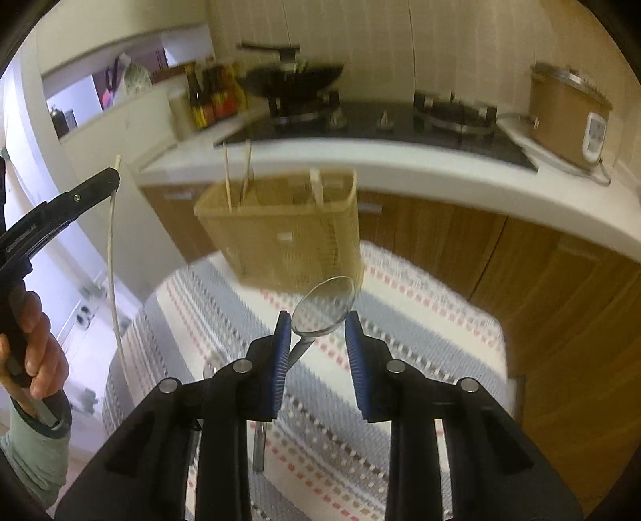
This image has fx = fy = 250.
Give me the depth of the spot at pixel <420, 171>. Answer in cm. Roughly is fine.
Estimated at 32 centimeters.

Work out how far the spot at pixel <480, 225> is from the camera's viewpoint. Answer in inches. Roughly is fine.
14 inches, roughly.

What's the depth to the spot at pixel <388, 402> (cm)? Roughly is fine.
7 centimeters, roughly.

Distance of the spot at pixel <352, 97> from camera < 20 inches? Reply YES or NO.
NO.

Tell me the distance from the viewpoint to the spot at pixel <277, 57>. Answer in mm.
715 millimeters.

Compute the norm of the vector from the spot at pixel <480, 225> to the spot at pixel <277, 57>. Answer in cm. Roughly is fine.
roughly 93 centimeters

